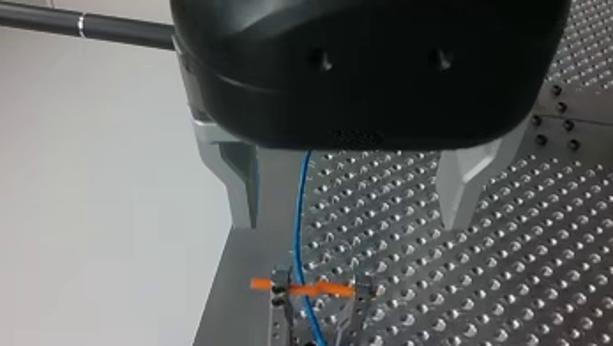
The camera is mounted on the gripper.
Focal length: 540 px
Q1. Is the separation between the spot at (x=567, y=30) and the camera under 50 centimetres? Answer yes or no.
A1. no

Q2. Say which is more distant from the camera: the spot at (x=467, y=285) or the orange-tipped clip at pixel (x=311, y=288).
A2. spot at (x=467, y=285)

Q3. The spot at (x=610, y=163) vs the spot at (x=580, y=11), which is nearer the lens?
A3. spot at (x=610, y=163)

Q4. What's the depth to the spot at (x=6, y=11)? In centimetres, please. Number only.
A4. 66.1

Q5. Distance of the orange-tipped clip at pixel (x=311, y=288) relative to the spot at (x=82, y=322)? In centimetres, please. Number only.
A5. 95.5

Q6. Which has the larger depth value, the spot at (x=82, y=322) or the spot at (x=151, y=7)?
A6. spot at (x=151, y=7)

